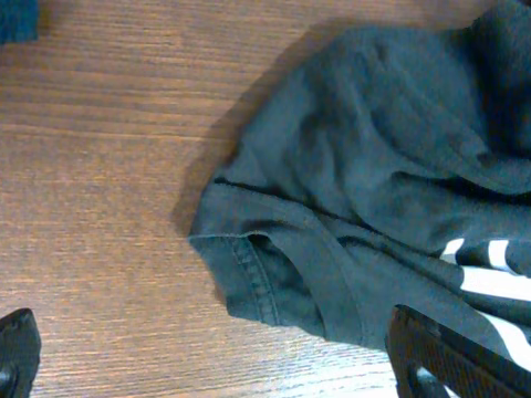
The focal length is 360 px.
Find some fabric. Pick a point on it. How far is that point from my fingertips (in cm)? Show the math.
Where the fingertips would meet: at (212, 326), depth: about 9.5 cm
Fabric: at (385, 199), depth: about 20.2 cm
Forward = object depth - fingertip depth = 20.2 - 9.5 = 10.7 cm
Right of the fingertips: about 9.6 cm
Down from the fingertips: about -3.4 cm
Distance = sqrt(forward^2 + right^2 + down^2) = sqrt(10.7^2 + 9.6^2 + (-3.4)^2) = 14.8 cm
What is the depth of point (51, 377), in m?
0.18
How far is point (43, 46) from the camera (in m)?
0.19
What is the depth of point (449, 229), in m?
0.20
